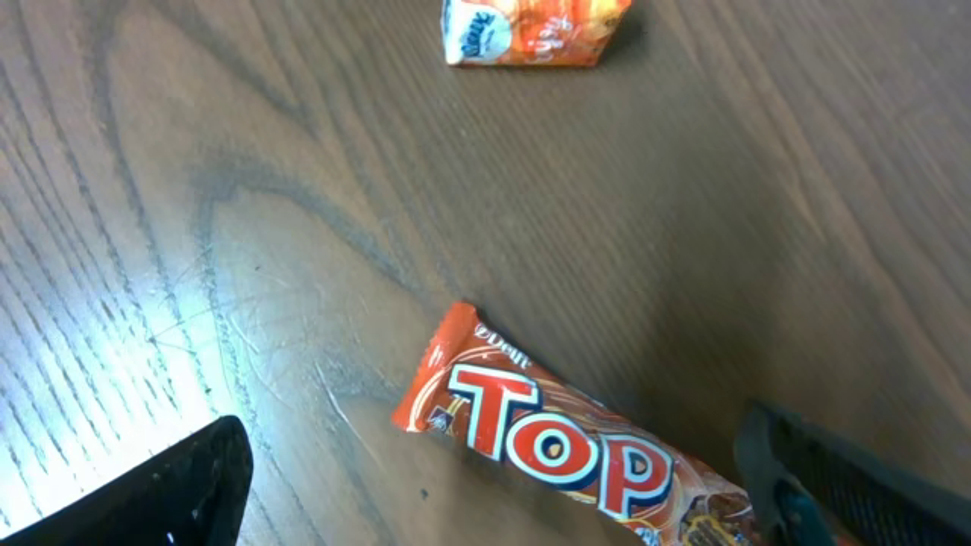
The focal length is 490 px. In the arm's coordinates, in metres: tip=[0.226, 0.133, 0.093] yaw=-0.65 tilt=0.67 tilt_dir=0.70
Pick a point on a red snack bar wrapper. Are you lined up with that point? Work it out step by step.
Red snack bar wrapper: at (483, 396)
Going straight down, the gripper lands at: (441, 418)
Gap right in the picture ≈ 0.015 m
Gap up in the picture ≈ 0.007 m
Picture right, in the arm's axes = (cos(yaw), sin(yaw)) = (cos(-0.65), sin(-0.65)) = (0.796, -0.605)
Picture up, in the arm's axes = (-sin(yaw), cos(yaw)) = (0.605, 0.796)
Move = gap right * picture right + gap up * picture up = 0.015 * (0.796, -0.605) + 0.007 * (0.605, 0.796) = (0.016, -0.004) m
New position = tip + move = (0.226, 0.133) + (0.016, -0.004) = (0.242, 0.129) m
Length of the move = sqrt(0.016^2 + (-0.004)^2) = 0.016 m
Lined up (within 0.02 m)? 0.016 < 0.02, so yes
